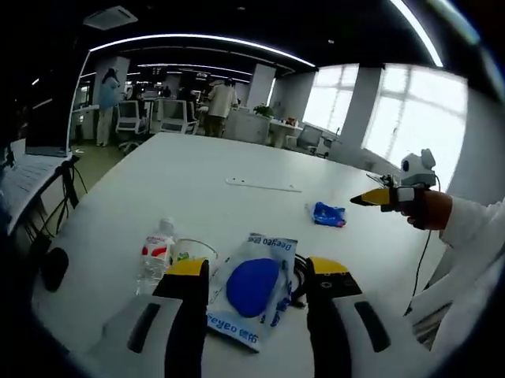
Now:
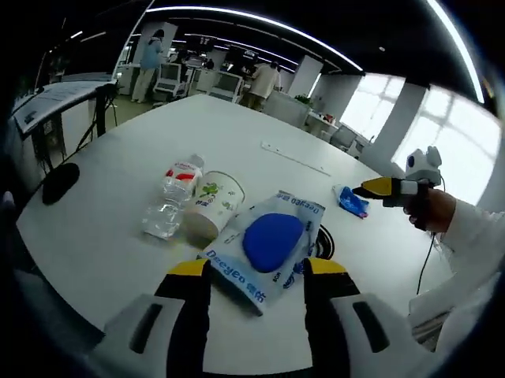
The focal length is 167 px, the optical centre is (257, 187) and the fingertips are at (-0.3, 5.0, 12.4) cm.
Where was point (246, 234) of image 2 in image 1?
[228, 286]
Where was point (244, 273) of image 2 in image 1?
[234, 322]
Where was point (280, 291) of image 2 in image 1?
[268, 332]
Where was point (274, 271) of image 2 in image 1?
[260, 314]
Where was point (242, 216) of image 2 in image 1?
[220, 270]
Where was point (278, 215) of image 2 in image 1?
[253, 261]
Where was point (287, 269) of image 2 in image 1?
[271, 310]
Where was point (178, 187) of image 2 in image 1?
[156, 263]
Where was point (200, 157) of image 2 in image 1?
[168, 223]
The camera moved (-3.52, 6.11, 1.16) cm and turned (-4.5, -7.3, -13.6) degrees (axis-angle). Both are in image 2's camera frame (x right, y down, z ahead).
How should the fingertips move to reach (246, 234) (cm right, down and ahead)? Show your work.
Same point in image 1: (228, 286)
Lens distortion: too large to triangulate
Estimated depth ≈ 23.3 cm
Right of the camera ≈ -1.6 cm
Down from the camera ≈ 6.8 cm
Offset = (right, down, depth) − fingertips = (-1.6, 6.8, 23.3) − (-0.3, 5.0, 12.4) = (-1.3, 1.8, 10.9) cm
Would the fingertips close on that exact spot? no
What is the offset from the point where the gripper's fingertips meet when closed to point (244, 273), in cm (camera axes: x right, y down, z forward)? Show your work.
Same point in image 1: (234, 322)
Lens distortion: too large to triangulate
Estimated depth ≈ 18.3 cm
Right of the camera ≈ -1.5 cm
Down from the camera ≈ 10.5 cm
Offset = (right, down, depth) − fingertips = (-1.5, 10.5, 18.3) − (-0.3, 5.0, 12.4) = (-1.2, 5.5, 5.9) cm
Would the fingertips close on that exact spot? no
